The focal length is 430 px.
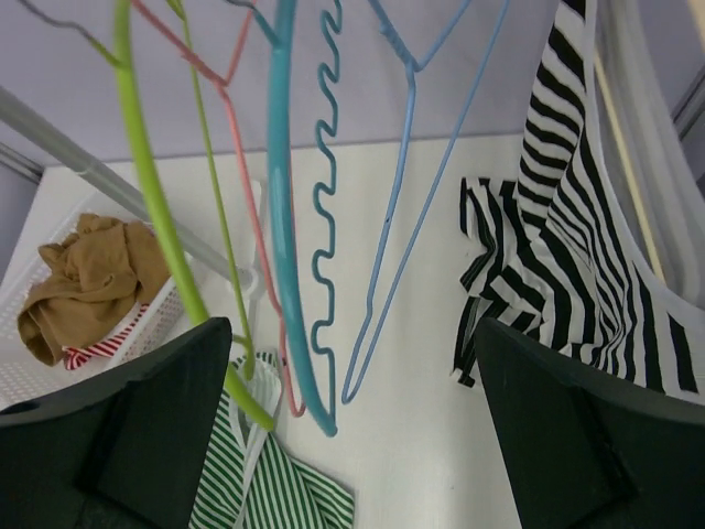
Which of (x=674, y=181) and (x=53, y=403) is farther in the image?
(x=674, y=181)

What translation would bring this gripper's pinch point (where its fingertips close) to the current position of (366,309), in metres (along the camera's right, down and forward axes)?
(0.016, 0.039, 0.489)

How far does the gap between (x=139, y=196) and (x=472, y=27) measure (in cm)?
42.5

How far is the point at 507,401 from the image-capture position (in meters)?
0.12

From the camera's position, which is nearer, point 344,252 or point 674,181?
point 674,181

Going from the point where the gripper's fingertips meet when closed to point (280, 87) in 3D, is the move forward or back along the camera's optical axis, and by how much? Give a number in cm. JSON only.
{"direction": "forward", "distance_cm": 6.7}

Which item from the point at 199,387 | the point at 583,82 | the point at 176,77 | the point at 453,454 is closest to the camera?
the point at 199,387

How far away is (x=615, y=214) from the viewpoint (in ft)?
1.02

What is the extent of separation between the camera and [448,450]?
0.55 m

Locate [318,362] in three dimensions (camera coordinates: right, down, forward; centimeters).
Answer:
(-5.5, 13.4, 62.6)

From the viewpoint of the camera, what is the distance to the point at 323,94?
0.64 m

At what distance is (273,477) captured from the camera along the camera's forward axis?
1.826ft

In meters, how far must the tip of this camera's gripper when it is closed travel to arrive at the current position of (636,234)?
0.23

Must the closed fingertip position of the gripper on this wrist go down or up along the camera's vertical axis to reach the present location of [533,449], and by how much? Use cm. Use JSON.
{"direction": "down", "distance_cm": 2.3}

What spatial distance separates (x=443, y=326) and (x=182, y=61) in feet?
1.71

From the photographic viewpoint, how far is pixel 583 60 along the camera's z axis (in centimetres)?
31.8

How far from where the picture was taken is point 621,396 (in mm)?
79

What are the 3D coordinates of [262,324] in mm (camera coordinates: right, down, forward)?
(-146, 85, 668)

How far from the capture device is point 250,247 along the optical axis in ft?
2.36

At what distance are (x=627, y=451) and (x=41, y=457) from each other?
3.42 inches

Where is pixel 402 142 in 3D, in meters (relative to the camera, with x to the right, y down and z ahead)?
(0.075, -0.207, 0.707)

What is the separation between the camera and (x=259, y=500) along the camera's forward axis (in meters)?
0.55

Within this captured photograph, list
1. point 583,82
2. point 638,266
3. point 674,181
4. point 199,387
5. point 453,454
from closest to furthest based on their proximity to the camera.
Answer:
1. point 199,387
2. point 674,181
3. point 638,266
4. point 583,82
5. point 453,454

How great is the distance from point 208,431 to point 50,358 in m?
0.70

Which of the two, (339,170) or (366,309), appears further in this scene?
(339,170)

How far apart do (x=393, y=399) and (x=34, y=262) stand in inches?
24.10

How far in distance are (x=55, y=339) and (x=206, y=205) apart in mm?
315
